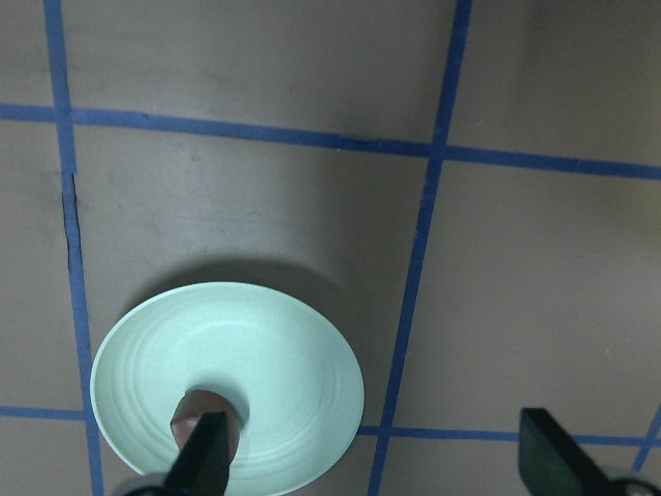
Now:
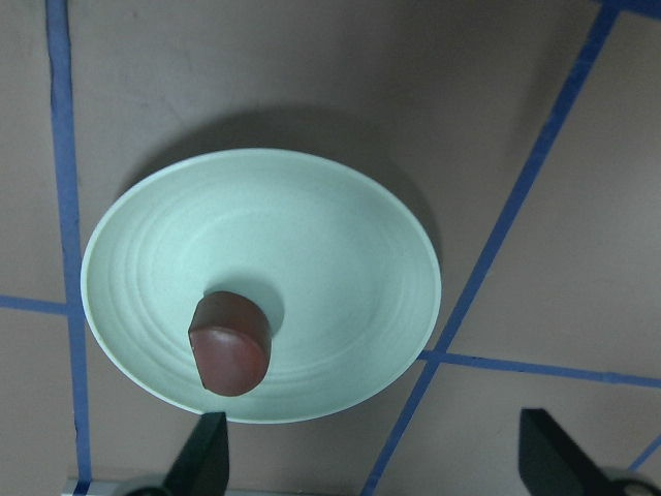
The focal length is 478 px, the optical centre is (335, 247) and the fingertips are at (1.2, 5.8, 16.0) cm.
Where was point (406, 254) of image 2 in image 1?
[333, 347]
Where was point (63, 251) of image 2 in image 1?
[80, 370]
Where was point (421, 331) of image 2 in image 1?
[357, 408]
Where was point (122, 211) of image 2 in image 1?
[117, 334]
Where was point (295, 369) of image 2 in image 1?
[267, 452]
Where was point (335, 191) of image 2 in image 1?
[269, 305]
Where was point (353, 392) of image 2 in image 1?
[315, 467]
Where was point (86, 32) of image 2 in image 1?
[89, 220]
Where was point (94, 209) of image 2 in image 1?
[100, 336]
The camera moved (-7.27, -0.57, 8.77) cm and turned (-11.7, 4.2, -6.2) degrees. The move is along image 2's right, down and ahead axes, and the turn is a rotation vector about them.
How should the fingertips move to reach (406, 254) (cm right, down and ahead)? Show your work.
Same point in image 1: (333, 347)
Lens distortion: small
Without the rotation = (333, 347) rotated by (11.7, -4.2, 6.2) degrees = (293, 246)
Disparity in x = 293 − 406 = -113 px
Pixels from centre = 293 − 335 = -42 px
Depth = (focal length × move right − pixels from centre × move ahead) ÷ disparity = (478 × (-7.27) − (-42) × 8.77) ÷ (-113) = (-3475.06 − (-368.34)) ÷ (-113) = -3106.72 ÷ (-113) = 27.5 cm
Right of the camera = (x − centre x) × depth ÷ focal length = (406 − 335) × 27.5 ÷ 478 = 4.1 cm
Down from the camera = (y − centre y) × depth ÷ focal length = (254 − 247) × 27.5 ÷ 478 = 0.4 cm
Offset = (right, down, depth) − fingertips = (4.1, 0.4, 27.5) − (1.2, 5.8, 16.0) = (2.9, -5.4, 11.5) cm
Between the fingers? no
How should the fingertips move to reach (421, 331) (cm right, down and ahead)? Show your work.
Same point in image 1: (357, 408)
Lens distortion: small
Without the rotation = (357, 408) rotated by (11.7, -4.2, 6.2) degrees = (310, 305)
Disparity in x = 310 − 421 = -111 px
Pixels from centre = 310 − 335 = -25 px
Depth = (focal length × move right − pixels from centre × move ahead) ÷ disparity = (478 × (-7.27) − (-25) × 8.77) ÷ (-111) = (-3475.06 − (-219.25)) ÷ (-111) = -3255.81 ÷ (-111) = 29.3 cm
Right of the camera = (x − centre x) × depth ÷ focal length = (421 − 335) × 29.3 ÷ 478 = 5.3 cm
Down from the camera = (y − centre y) × depth ÷ focal length = (331 − 247) × 29.3 ÷ 478 = 5.1 cm
Offset = (right, down, depth) − fingertips = (5.3, 5.1, 29.3) − (1.2, 5.8, 16.0) = (4.1, -0.7, 13.3) cm
Between the fingers? no
